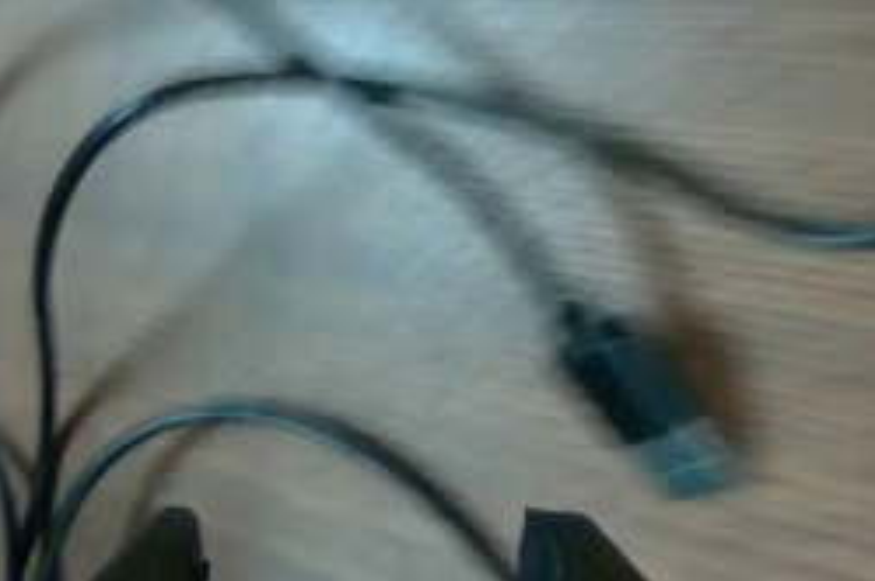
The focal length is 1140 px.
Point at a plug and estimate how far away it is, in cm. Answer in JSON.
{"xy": [617, 365], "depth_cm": 17.3}
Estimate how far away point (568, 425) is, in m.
0.18
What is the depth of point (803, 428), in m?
0.16
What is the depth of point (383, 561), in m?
0.20
